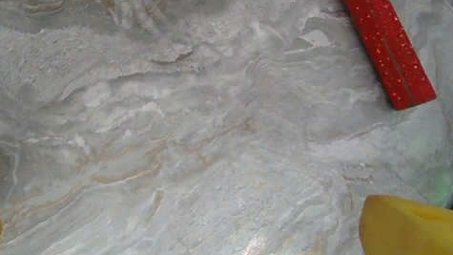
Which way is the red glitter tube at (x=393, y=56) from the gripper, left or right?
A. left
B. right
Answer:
B
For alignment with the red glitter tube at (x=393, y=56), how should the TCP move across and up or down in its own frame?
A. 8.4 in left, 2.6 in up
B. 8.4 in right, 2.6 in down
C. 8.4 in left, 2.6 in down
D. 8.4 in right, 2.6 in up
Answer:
B
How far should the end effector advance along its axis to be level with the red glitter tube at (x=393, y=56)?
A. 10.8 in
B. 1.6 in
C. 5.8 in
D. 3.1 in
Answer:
A
